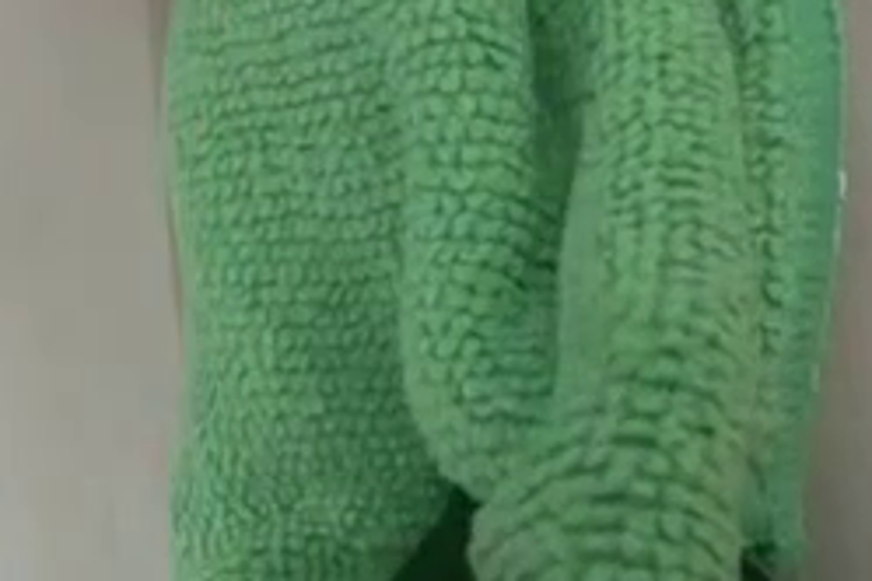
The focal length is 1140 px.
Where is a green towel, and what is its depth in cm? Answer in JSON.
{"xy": [509, 26], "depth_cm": 11.1}
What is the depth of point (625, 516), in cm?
8.7
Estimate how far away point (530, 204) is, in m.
0.107
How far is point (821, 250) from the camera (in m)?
0.110
